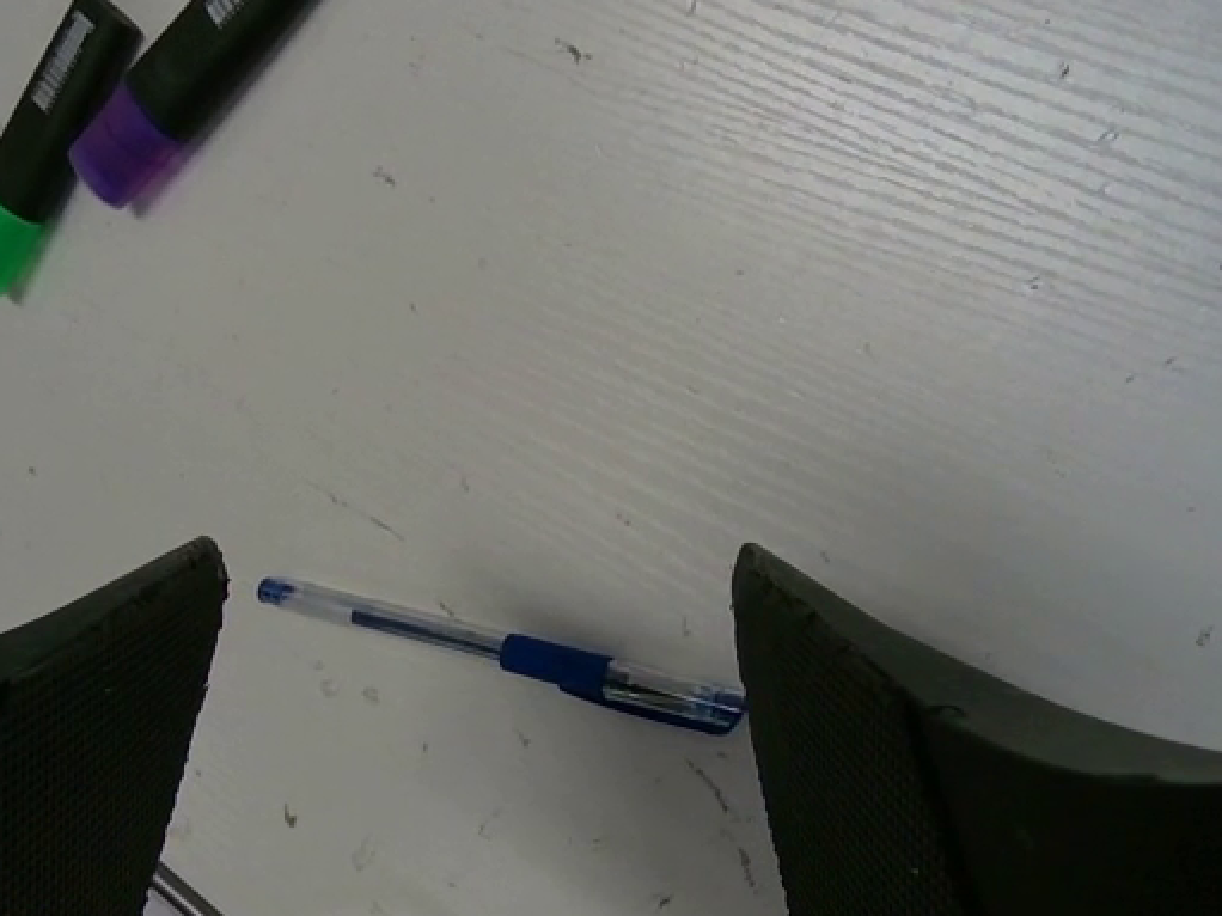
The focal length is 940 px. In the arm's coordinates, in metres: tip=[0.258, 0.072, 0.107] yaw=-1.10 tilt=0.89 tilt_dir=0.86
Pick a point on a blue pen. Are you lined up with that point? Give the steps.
Blue pen: at (515, 658)
Where the gripper would land if lowered vertically: (655, 497)
Offset right in the picture ≈ -0.037 m
Offset up in the picture ≈ -0.045 m
Picture right, in the arm's axes = (cos(yaw), sin(yaw)) = (cos(-1.10), sin(-1.10)) = (0.454, -0.891)
Picture up, in the arm's axes = (-sin(yaw), cos(yaw)) = (0.891, 0.454)
Move = offset right × picture right + offset up × picture up = -0.037 × (0.454, -0.891) + (-0.045) × (0.891, 0.454) = (-0.057, 0.013) m
New position = tip + move = (0.258, 0.072) + (-0.057, 0.013) = (0.201, 0.085) m
Length of the move = √((-0.057)² + 0.013²) = 0.058 m
Lined up (within 0.02 m)? 0.058 ≥ 0.02, so no
